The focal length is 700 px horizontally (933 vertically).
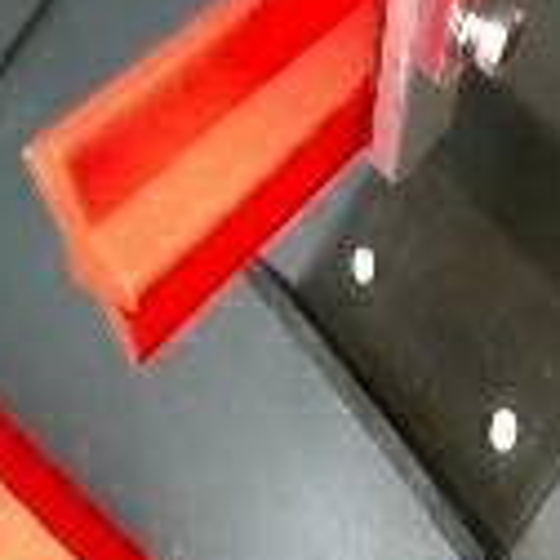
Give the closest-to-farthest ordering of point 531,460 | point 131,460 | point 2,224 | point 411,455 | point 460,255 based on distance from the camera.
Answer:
point 411,455
point 531,460
point 460,255
point 131,460
point 2,224

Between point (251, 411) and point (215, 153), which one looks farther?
point (251, 411)

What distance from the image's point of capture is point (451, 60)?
115 millimetres

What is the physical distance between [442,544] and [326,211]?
117mm

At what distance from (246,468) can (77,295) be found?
0.381ft

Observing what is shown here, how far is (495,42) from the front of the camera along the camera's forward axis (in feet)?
0.35

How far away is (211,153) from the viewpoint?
4.77 inches

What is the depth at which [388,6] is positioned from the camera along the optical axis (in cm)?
11.4

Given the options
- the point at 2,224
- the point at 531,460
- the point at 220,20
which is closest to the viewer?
the point at 220,20

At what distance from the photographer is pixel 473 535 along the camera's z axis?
0.711ft

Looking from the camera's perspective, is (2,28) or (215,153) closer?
(215,153)

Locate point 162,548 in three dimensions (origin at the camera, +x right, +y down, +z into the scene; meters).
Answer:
(-0.053, 0.091, 0.324)

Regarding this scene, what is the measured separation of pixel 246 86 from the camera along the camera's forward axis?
126 millimetres

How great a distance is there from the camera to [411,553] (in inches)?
11.22

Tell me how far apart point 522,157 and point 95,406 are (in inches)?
8.57

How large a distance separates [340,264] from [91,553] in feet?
0.46

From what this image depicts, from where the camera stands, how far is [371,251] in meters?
0.30

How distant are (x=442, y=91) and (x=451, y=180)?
0.557 ft

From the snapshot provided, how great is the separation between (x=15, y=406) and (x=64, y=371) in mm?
32

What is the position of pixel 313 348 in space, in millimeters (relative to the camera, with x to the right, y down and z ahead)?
(12, 18, 251)

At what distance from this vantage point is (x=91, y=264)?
0.12m

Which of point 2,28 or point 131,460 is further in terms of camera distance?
point 2,28

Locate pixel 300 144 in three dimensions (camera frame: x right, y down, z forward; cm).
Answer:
(0.4, -1.8, 12.4)
